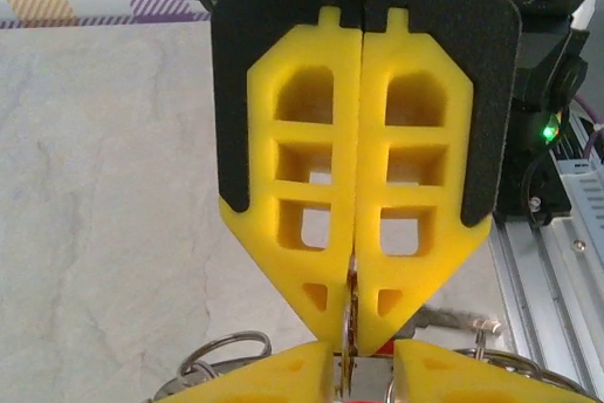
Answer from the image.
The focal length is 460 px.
Query: If the camera swivels sideways, in which direction, right or left, does the slotted aluminium rail at pixel column 576, row 260 get centred before it is lost?
Result: right
Query: If the keys at pixel column 368, row 380 and the slotted aluminium rail at pixel column 576, row 260 swapped places, which way would the slotted aluminium rail at pixel column 576, row 260 have to move across the image, right or left?
Result: left
